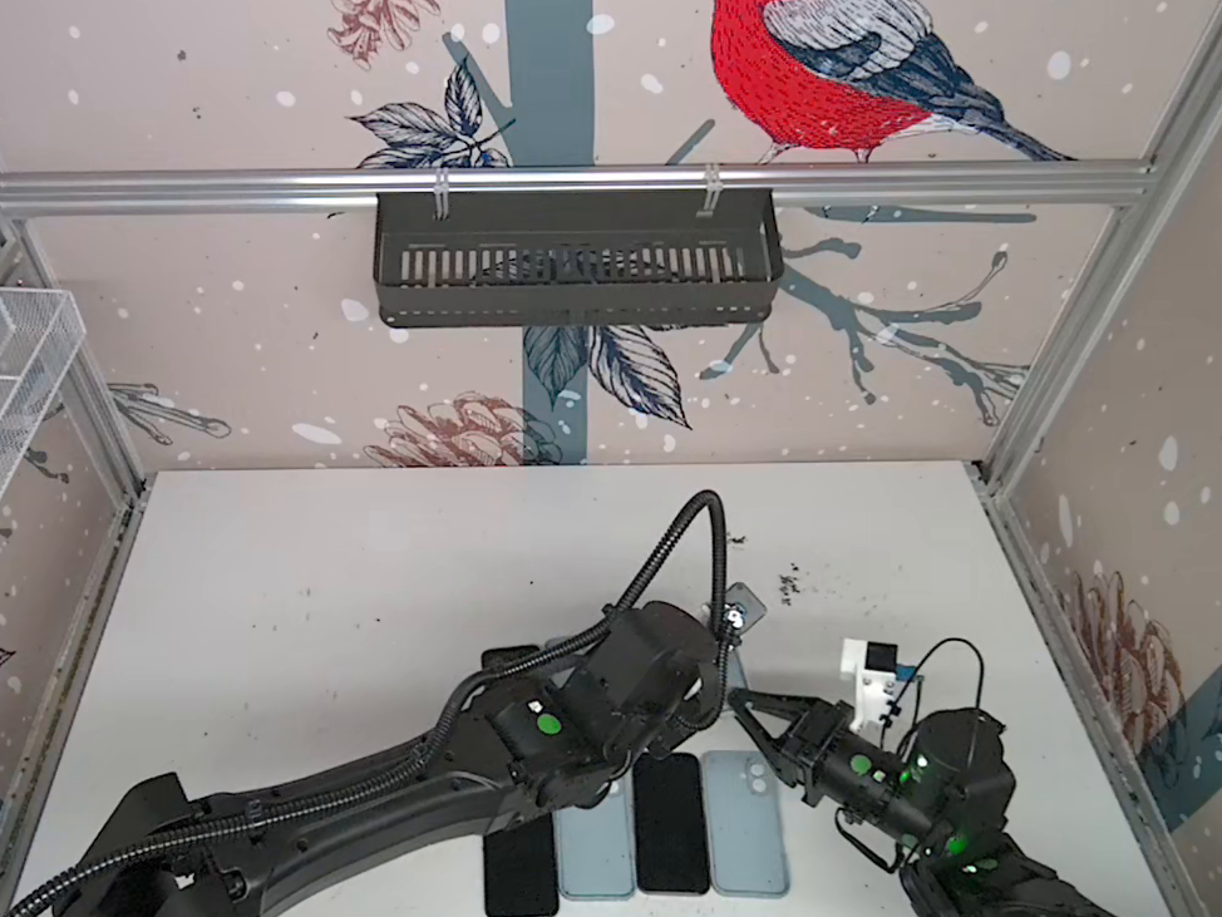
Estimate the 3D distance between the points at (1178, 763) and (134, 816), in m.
1.009
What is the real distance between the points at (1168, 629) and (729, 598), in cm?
60.2
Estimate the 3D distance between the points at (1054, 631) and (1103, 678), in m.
0.085
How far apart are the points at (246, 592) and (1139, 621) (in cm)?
102.4
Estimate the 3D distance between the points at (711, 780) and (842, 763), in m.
0.229
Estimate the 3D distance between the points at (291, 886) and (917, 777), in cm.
45.6
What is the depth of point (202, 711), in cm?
100.9
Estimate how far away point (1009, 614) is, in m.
1.106
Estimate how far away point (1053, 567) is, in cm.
117.7
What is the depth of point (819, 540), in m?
1.169
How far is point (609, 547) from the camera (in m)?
1.165
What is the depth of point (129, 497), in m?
1.285
